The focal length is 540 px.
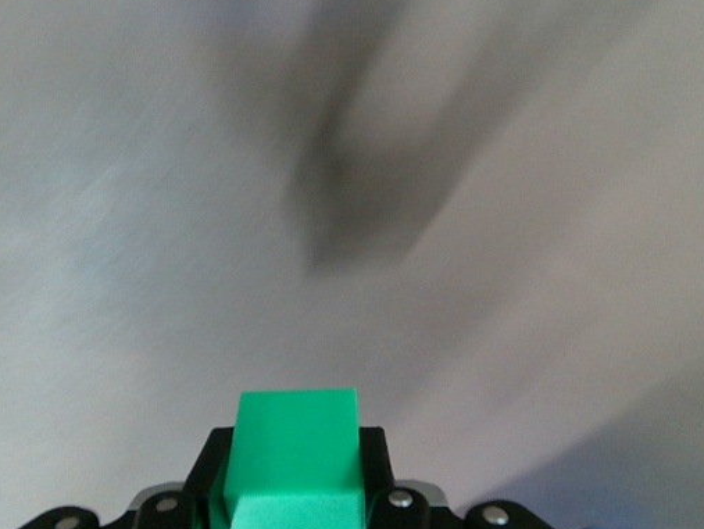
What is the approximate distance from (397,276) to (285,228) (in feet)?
0.175

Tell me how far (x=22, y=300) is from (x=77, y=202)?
5.7cm

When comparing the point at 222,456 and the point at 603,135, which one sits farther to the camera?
the point at 603,135

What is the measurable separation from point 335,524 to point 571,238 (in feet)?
0.486

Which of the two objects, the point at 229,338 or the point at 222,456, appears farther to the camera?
the point at 229,338

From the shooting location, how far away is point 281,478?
0.137 m

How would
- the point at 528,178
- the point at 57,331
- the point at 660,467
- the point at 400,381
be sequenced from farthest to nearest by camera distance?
the point at 660,467 > the point at 400,381 > the point at 57,331 > the point at 528,178

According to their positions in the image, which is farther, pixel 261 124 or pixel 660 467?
pixel 660 467

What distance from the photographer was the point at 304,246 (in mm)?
210

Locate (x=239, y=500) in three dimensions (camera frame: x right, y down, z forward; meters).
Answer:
(-0.028, 0.058, 0.132)

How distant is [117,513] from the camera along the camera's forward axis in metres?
0.326

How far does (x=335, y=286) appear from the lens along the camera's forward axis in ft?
0.740

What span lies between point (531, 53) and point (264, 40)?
0.084m

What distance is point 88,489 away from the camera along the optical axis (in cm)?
30.6

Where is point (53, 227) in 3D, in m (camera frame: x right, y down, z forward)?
(-0.109, -0.014, 0.191)

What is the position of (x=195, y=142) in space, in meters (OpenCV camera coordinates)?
(-0.052, -0.041, 0.177)

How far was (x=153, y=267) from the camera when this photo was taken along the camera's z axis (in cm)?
20.8

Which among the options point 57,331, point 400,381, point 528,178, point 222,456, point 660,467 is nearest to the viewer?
point 222,456

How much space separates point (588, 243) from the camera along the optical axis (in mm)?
226

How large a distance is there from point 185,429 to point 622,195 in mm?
233

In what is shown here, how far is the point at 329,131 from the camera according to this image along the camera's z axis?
0.589 ft

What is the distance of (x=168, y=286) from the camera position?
0.215 meters

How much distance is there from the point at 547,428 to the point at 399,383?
0.342 ft
